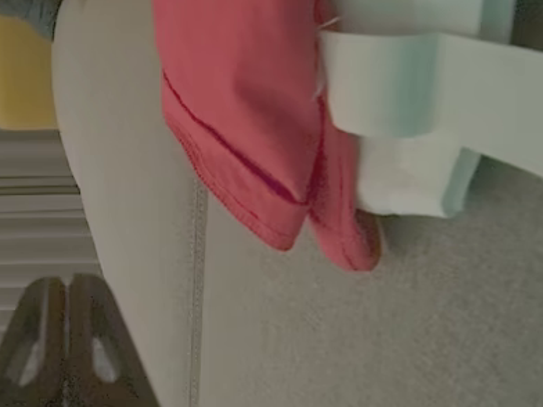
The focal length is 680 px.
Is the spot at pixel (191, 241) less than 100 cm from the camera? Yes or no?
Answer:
yes
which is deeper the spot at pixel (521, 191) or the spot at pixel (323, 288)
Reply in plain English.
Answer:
Comparing the spot at pixel (521, 191) with the spot at pixel (323, 288), the object at greater depth is the spot at pixel (323, 288).
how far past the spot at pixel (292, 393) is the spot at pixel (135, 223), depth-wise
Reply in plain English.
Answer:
The extra depth of the spot at pixel (135, 223) over the spot at pixel (292, 393) is 50.7 cm.
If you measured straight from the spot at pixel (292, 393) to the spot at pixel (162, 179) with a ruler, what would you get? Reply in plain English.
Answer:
Measured in 3D, the distance from the spot at pixel (292, 393) to the spot at pixel (162, 179) is 44.2 cm.
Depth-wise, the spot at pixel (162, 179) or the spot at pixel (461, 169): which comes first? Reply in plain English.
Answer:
Of the two, the spot at pixel (162, 179) and the spot at pixel (461, 169), the one nearest the camera is the spot at pixel (461, 169).
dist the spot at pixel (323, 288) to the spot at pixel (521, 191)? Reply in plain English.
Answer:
Straight-line distance, the spot at pixel (323, 288) to the spot at pixel (521, 191): 9.9 cm.
